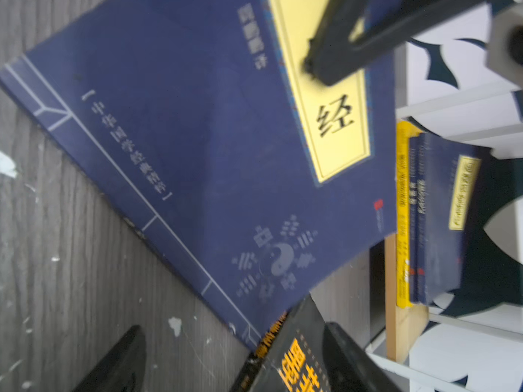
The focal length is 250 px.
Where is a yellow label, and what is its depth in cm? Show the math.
Pixel: (469, 164)
Endpoints: (454, 229), (470, 157)
Apparent size = √((470 − 454)² + (229 − 157)²) = 74 px
Physical size ≈ 9.3 cm
Distance from the camera = focal length × physical size ÷ apparent size = 250 × 9.3 ÷ 74 = 31.4 cm
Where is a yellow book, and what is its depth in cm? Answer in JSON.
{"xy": [407, 131], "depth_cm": 30.2}
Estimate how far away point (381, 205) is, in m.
0.159
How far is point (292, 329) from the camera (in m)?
0.189
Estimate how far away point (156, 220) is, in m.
0.119
